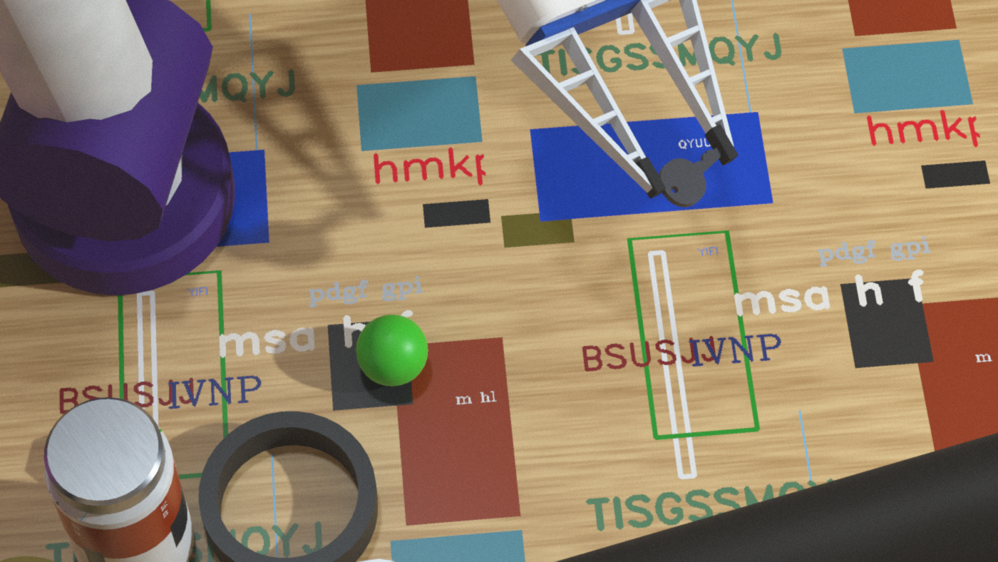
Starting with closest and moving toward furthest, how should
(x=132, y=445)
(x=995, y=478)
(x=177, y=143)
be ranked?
(x=995, y=478) < (x=132, y=445) < (x=177, y=143)

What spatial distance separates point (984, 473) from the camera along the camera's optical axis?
2.812 feet

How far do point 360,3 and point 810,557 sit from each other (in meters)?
0.689

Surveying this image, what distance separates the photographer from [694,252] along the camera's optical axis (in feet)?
4.553

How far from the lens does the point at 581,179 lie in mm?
1411

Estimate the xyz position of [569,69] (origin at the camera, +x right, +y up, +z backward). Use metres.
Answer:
(0.043, 0.127, -1.447)

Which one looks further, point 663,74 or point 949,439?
point 663,74

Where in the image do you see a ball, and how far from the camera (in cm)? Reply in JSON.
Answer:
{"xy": [391, 350], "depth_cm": 131.6}

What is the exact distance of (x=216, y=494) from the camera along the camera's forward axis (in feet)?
4.232

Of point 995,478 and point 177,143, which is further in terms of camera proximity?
point 177,143

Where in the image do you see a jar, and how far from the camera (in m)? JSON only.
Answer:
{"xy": [117, 485], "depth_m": 1.182}

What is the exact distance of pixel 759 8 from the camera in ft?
4.816

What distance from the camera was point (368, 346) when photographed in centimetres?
132.0

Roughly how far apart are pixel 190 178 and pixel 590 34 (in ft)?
0.865

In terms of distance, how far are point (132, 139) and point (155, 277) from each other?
119 millimetres

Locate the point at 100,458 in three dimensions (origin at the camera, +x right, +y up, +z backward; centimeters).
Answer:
(-19.7, -8.7, -118.8)

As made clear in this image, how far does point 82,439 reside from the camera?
1.193 metres

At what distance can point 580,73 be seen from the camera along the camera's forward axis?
1.256 metres

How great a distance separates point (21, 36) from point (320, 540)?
12.48 inches
